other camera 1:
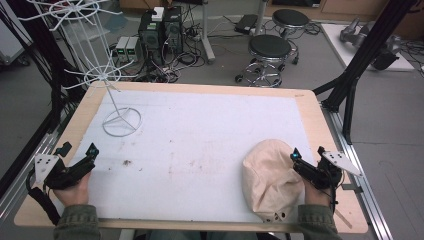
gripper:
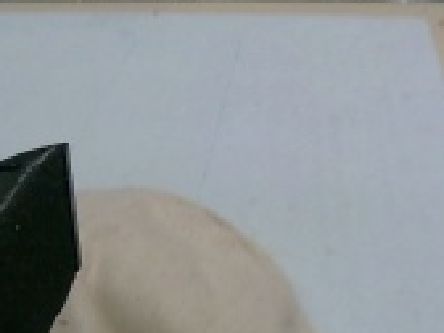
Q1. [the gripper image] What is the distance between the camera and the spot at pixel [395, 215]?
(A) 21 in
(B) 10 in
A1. (B) 10 in

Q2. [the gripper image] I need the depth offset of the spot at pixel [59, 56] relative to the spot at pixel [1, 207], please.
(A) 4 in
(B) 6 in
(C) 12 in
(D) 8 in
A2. (C) 12 in

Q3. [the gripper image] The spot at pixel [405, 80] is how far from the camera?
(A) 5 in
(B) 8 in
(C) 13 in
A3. (C) 13 in

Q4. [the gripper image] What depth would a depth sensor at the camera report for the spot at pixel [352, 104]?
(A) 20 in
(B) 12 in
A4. (B) 12 in

